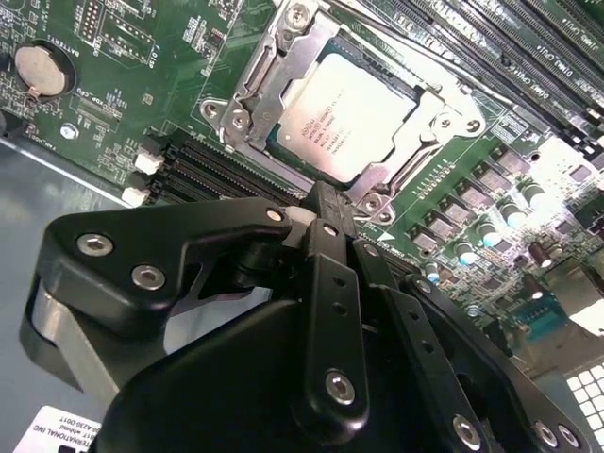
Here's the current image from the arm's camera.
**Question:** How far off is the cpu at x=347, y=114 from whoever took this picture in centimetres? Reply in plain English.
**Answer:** The range from the camera to the cpu at x=347, y=114 is 15.0 cm.

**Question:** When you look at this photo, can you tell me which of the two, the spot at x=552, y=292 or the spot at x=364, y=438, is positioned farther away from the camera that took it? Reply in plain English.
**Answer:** Of the spot at x=552, y=292 and the spot at x=364, y=438, the one sitting further away is the spot at x=552, y=292.

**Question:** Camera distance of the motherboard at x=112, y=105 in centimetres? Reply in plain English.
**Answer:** Looking through the camera, the motherboard at x=112, y=105 is about 16.5 cm away.

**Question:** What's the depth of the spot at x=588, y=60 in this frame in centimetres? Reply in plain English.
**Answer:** The spot at x=588, y=60 has a depth from the camera of 13.5 cm.

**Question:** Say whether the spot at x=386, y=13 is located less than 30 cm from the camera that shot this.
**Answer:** yes

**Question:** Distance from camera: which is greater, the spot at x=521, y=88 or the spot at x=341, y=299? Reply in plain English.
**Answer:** As for the spot at x=521, y=88 and the spot at x=341, y=299, the farther away is the spot at x=521, y=88.

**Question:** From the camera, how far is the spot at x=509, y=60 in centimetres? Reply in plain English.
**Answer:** Measured from the camera, the spot at x=509, y=60 is 13.8 cm away.

